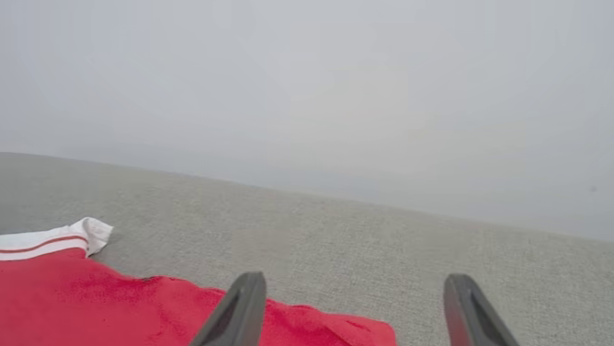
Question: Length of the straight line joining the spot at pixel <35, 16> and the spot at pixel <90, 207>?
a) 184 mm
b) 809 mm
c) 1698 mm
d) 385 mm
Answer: d

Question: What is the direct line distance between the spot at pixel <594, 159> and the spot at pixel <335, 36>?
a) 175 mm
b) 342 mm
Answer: b

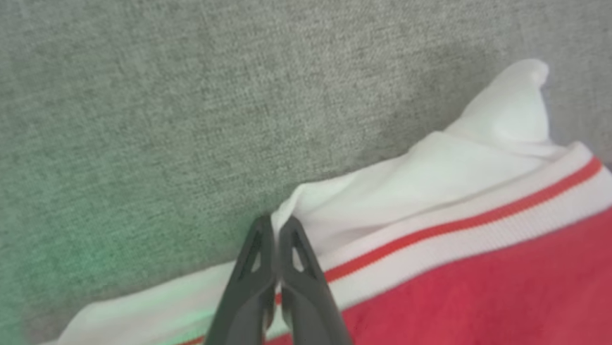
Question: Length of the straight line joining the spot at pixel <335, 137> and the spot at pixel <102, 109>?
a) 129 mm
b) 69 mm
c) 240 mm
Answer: b

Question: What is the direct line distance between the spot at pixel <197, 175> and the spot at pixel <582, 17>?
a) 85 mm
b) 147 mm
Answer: b

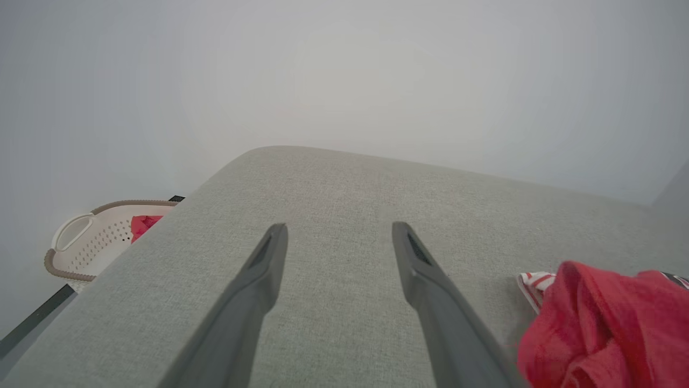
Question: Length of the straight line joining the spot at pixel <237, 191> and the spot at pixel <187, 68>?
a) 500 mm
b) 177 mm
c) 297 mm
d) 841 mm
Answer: a

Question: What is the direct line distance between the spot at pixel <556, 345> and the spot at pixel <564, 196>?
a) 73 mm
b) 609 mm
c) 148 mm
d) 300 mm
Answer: d

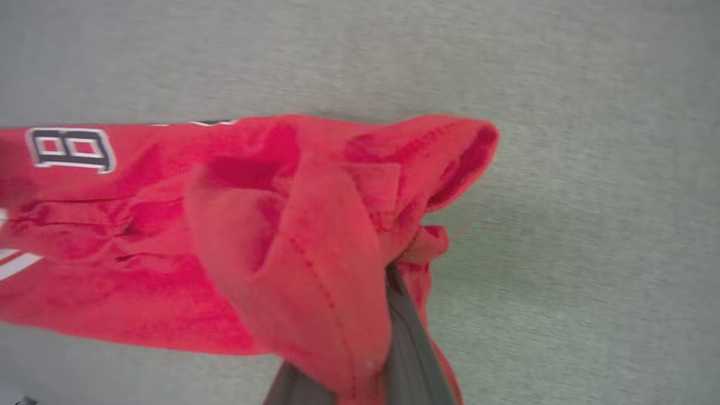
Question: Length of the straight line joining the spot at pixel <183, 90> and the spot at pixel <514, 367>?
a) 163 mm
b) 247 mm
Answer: b

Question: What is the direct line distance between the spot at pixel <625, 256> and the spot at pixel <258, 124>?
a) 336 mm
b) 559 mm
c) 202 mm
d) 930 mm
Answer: c

